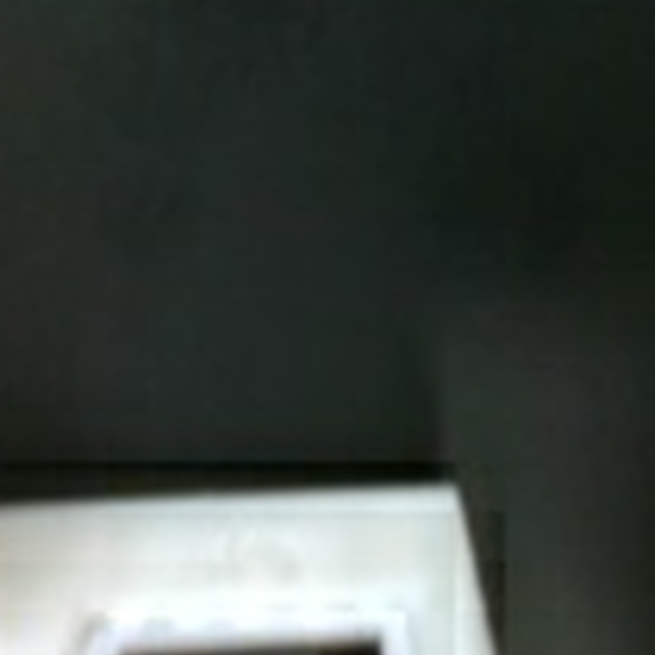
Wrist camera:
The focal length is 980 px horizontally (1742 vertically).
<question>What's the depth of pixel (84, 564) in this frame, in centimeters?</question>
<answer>8.4 cm.</answer>
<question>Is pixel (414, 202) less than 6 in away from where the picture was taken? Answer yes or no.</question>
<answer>Yes.</answer>
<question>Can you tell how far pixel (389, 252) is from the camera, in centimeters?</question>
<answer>8.9 cm.</answer>
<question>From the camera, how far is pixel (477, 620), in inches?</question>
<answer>3.0 in.</answer>
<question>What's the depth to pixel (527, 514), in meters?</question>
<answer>0.094 m.</answer>
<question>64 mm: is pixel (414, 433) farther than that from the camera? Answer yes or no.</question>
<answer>Yes.</answer>
